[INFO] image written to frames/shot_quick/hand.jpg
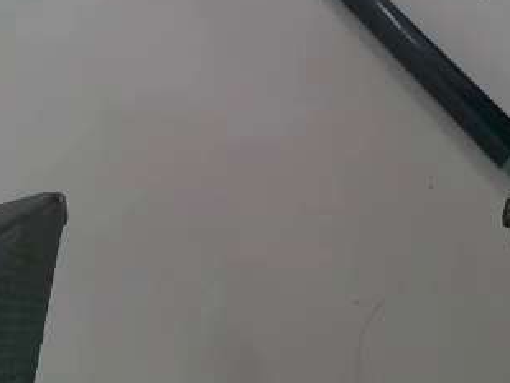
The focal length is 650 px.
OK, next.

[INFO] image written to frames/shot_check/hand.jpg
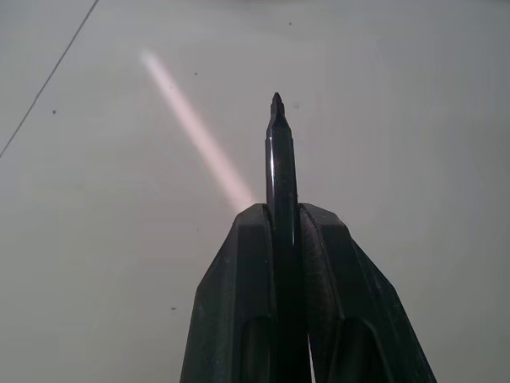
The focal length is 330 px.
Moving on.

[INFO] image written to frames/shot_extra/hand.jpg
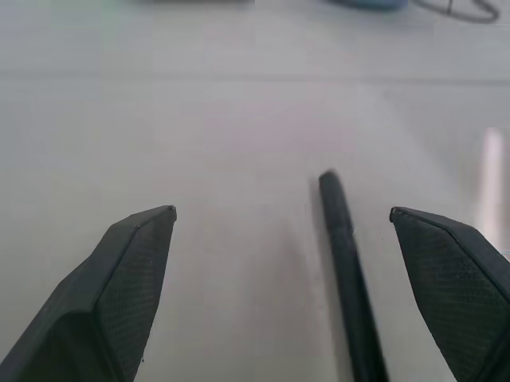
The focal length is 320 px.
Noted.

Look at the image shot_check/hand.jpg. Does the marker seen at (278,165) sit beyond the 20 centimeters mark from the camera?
no
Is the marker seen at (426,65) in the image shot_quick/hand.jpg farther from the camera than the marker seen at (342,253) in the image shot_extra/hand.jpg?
yes
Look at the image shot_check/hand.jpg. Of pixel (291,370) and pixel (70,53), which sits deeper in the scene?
pixel (70,53)
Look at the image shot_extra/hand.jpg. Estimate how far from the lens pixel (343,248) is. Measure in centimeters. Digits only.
13.0
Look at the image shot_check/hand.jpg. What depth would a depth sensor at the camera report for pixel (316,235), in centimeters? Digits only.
7.4
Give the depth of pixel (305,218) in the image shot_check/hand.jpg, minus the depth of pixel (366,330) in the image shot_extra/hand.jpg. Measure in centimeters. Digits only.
-2.5
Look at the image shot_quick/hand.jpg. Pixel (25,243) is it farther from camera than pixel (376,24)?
no
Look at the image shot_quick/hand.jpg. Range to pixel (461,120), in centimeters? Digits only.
18.4
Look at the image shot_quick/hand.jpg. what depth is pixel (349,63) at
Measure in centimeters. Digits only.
20.1
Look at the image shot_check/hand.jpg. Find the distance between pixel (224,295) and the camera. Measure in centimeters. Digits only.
6.3
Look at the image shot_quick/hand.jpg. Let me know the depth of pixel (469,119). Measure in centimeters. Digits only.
18.2
